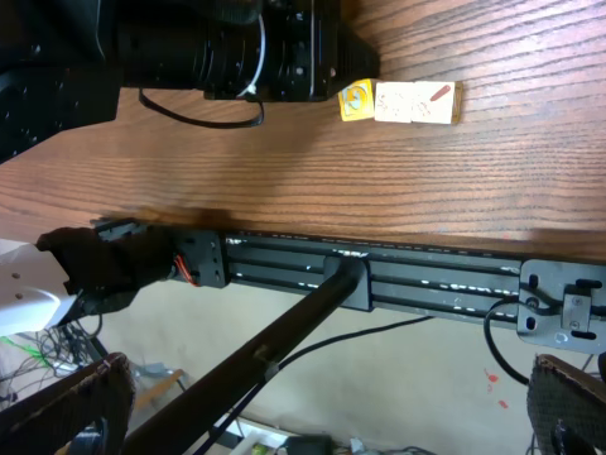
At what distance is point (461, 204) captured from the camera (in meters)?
0.336

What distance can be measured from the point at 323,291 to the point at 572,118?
230 millimetres

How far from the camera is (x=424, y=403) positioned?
1410mm

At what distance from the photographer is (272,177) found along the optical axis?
43.2 centimetres

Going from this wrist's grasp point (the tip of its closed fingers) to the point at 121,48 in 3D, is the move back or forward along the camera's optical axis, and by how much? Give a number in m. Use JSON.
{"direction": "forward", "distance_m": 0.109}

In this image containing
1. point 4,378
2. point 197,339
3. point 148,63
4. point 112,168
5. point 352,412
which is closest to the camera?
point 148,63

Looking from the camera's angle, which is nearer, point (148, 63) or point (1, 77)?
point (1, 77)

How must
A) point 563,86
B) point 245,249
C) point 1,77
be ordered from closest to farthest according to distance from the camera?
point 1,77, point 563,86, point 245,249

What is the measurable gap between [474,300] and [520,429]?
122.1cm

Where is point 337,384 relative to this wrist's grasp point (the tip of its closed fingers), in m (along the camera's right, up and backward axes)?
(0.132, -0.579, -1.499)

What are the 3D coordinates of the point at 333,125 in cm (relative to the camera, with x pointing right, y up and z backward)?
(2.9, 9.4, -37.9)

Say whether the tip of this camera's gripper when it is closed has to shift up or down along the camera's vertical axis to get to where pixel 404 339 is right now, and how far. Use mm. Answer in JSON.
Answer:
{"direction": "down", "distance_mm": 348}

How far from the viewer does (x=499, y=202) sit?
1.048ft

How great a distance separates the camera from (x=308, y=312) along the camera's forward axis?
1.053 ft

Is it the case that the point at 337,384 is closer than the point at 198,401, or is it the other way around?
the point at 198,401

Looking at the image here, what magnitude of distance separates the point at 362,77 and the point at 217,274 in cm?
27.1

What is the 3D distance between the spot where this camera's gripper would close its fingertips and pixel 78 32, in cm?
19.3

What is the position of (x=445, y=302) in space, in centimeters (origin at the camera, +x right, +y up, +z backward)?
(12.3, -6.5, -34.6)

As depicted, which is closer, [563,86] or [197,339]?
[563,86]

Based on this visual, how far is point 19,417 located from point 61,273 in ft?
1.172

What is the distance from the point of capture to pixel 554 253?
29.5cm

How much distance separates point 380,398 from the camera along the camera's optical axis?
1.505 metres

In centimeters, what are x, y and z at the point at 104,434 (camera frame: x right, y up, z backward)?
(-4.1, -4.2, -8.6)

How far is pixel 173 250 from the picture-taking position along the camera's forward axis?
49.7cm

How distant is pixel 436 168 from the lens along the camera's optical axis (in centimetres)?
33.9

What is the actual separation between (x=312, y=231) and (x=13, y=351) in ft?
10.223

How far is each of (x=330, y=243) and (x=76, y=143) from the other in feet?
1.389
